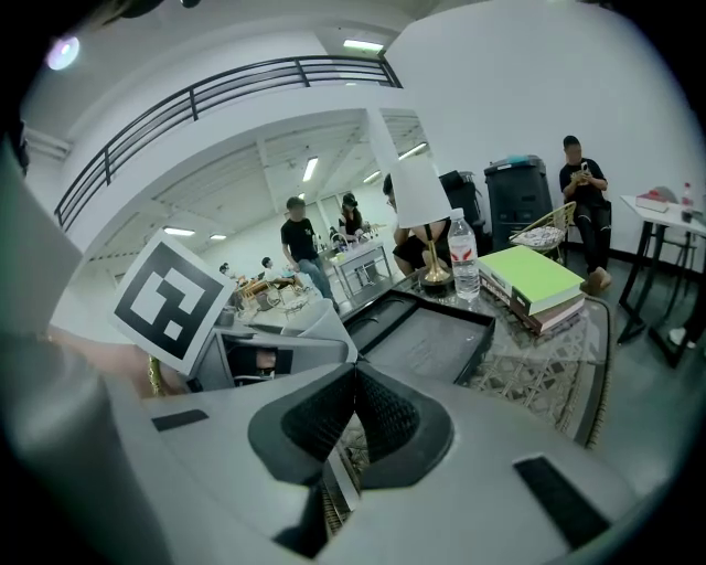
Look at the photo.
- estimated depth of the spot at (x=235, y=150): 174.9 cm
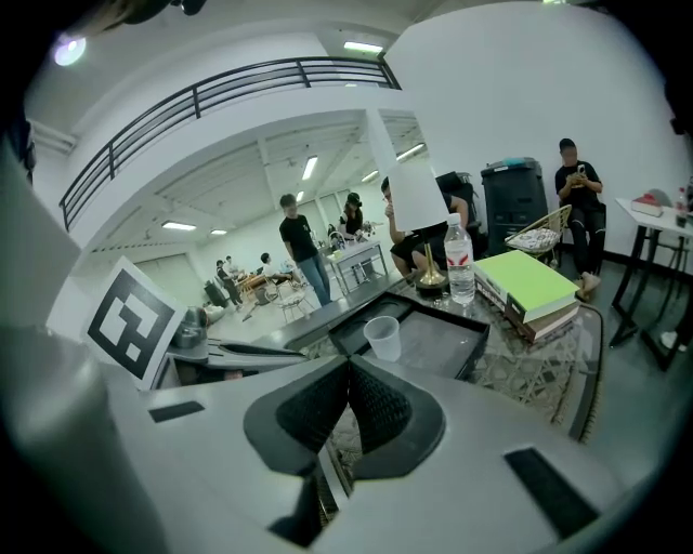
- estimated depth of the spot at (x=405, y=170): 35.2 cm
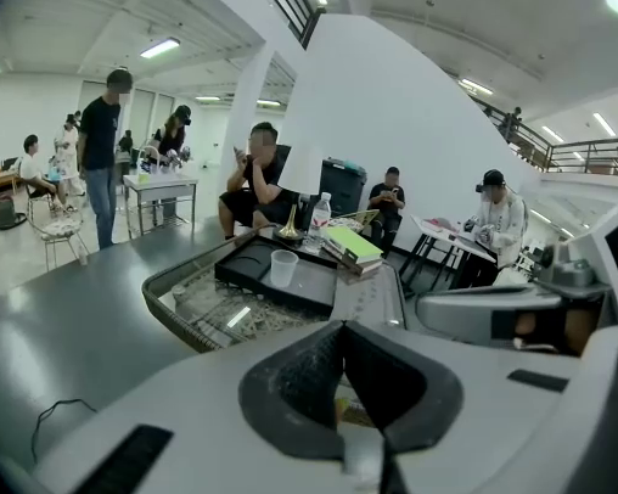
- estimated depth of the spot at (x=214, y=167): 547.3 cm
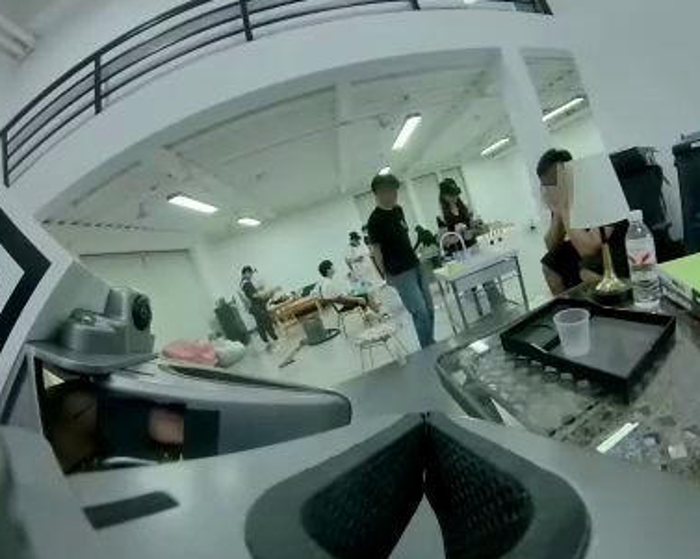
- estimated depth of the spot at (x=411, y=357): 221.8 cm
